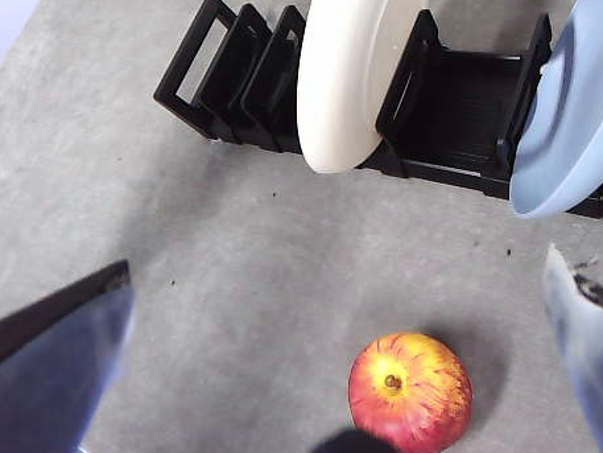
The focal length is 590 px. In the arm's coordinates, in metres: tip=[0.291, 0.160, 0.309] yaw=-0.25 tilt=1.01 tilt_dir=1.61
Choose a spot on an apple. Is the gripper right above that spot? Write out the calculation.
Apple: at (409, 388)
Where the gripper would land: (537, 451)
Error right in the picture ≈ -0.059 m
Error up in the picture ≈ 0.028 m
Picture right, in the arm's axes = (cos(yaw), sin(yaw)) = (cos(-0.25), sin(-0.25)) = (0.969, -0.247)
Picture up, in the arm's axes = (-sin(yaw), cos(yaw)) = (0.247, 0.969)
Move = error right × picture right + error up × picture up = -0.059 × (0.969, -0.247) + 0.028 × (0.247, 0.969) = (-0.050, 0.042) m
Goal = tip + move = (0.291, 0.160) + (-0.050, 0.042) = (0.241, 0.202) m
Length of the move = √((-0.050)² + 0.042²) = 0.065 m
Lined up (within 0.02 m)? 0.065 ≥ 0.02, so no
